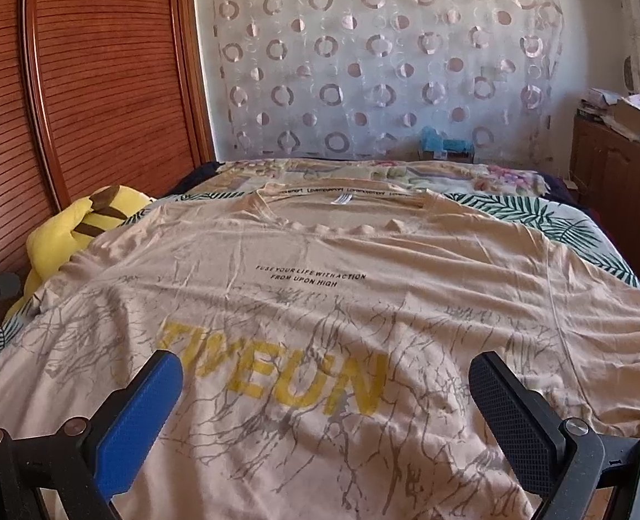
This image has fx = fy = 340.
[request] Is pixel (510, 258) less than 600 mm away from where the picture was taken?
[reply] yes
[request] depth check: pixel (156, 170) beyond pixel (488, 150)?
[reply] no
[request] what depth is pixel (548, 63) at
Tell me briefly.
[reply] Along the camera's viewing axis, pixel (548, 63) is 1467 mm out.
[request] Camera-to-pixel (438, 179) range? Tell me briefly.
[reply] In camera coordinates, pixel (438, 179) has a depth of 1196 mm.
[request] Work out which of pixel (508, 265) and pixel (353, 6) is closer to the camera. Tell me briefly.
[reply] Depth-wise, of pixel (508, 265) and pixel (353, 6), the nearer is pixel (508, 265).
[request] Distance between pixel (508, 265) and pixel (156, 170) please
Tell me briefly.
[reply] Between pixel (508, 265) and pixel (156, 170), the distance is 1202 mm.
